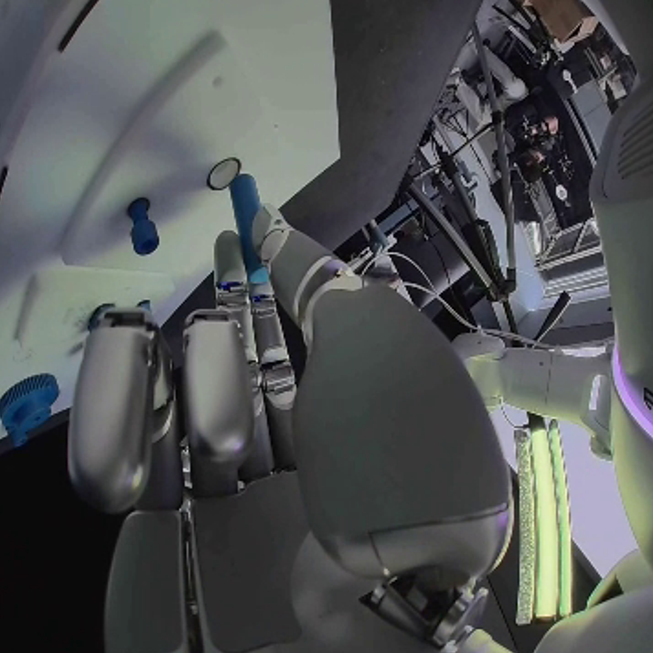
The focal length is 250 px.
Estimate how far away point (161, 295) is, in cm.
19.5
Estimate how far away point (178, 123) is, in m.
0.080
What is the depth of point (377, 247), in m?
1.284
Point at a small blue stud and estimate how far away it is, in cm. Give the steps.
Position in the image: (145, 224)
Edge pixels: (135, 200), (149, 254)
Apparent size = √((149 − 135)² + (254 − 200)²) = 56 px
True size ≈ 2.3 cm
Depth = focal length × true size / apparent size = 250 × 2.3 / 56 = 10.3 cm
